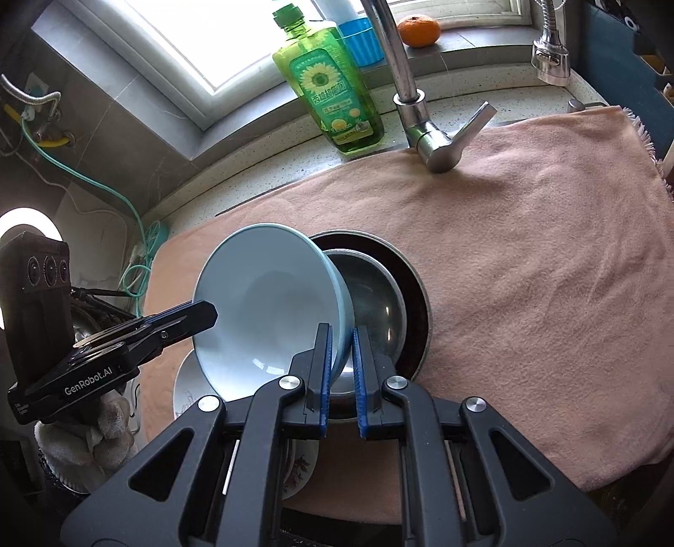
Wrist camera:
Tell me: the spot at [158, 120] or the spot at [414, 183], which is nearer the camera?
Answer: spot at [414, 183]
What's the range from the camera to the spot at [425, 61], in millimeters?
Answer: 299
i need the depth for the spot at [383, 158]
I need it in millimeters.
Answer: 303
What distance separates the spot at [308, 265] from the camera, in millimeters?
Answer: 146
